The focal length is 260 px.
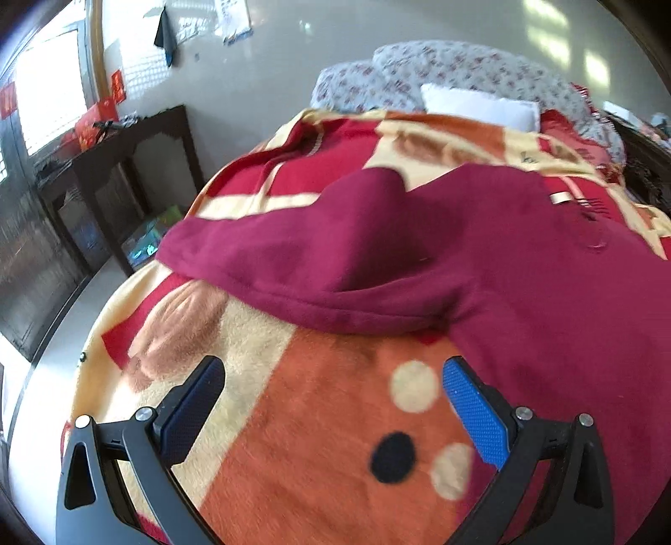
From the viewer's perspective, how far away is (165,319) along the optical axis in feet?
0.63

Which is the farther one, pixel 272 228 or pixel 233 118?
pixel 233 118

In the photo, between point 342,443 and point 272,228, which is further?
point 272,228

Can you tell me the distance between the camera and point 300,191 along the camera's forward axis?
0.29 m

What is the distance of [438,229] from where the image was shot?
0.708ft

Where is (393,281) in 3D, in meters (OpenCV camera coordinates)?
(0.042, 0.000, 0.178)

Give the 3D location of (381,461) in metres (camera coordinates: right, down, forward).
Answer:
(0.027, 0.103, 0.120)

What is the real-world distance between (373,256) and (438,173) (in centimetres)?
16.0

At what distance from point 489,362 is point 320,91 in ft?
3.13

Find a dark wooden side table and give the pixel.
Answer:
(109, 168)

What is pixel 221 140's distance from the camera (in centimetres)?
127.8

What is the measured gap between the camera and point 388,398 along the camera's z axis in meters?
0.15

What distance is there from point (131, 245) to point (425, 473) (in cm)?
201.1

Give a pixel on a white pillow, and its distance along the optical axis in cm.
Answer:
(478, 107), 55.5 cm

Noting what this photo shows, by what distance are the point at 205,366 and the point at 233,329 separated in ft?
0.27

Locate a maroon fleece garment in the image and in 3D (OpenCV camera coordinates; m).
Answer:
(440, 252), at (0.091, -0.025, 0.206)

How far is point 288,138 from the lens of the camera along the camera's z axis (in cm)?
40.8

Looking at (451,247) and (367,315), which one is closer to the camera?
(367,315)

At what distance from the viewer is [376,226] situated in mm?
178

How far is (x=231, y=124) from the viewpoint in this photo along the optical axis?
3.909 feet
